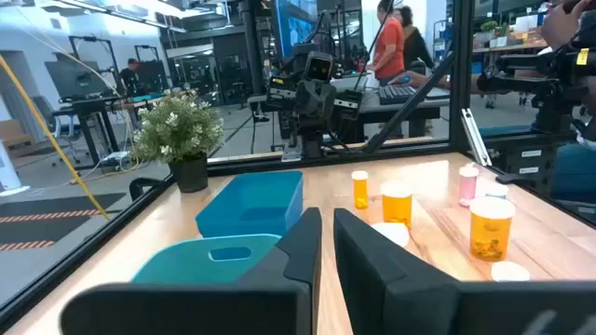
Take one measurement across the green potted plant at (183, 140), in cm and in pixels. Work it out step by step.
Real span ≈ 14.1 cm
Endpoints: (141, 128), (211, 149)
Span in pixels = √((211 - 141)² + (149 - 128)²) = 73 px
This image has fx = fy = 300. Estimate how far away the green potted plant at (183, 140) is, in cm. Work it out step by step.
Distance from the camera = focal length · real span / span in pixels = 300 · 14.1 / 73 = 57.9 cm
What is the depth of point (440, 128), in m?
0.976
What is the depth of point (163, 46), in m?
4.216
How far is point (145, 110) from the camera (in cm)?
61.3
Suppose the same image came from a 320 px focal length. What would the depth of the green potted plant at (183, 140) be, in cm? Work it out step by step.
Distance from the camera = focal length · real span / span in pixels = 320 · 14.1 / 73 = 61.8 cm
